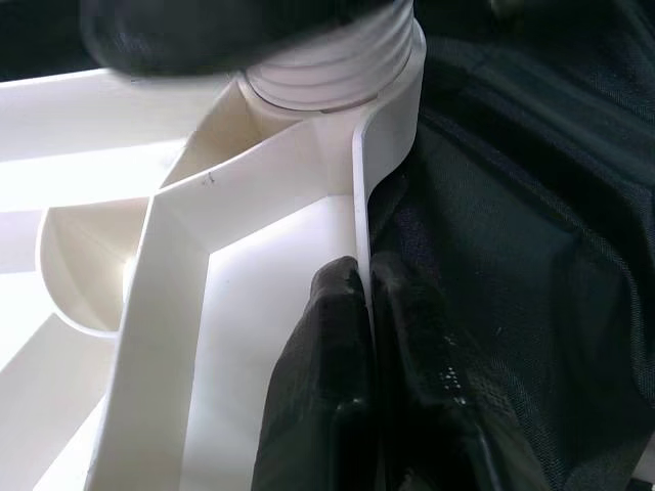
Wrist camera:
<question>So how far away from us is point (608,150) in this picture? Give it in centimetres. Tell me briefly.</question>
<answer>Maybe 12.7cm.</answer>
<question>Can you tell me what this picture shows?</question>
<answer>A close-up shows dark gripper fingers on either side of a thin wall of a white, compartmented plastic object, with dark fabric to the right.</answer>
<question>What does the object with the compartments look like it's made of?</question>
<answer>It seems to be made of smooth, hard plastic.</answer>
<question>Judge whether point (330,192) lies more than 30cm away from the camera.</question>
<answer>No</answer>
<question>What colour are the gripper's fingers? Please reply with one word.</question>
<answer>Black</answer>
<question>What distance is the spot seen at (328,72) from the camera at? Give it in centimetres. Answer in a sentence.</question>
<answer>Its depth is about 10.3cm.</answer>
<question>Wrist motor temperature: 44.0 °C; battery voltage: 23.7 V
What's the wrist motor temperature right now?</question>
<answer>44.0 °C</answer>
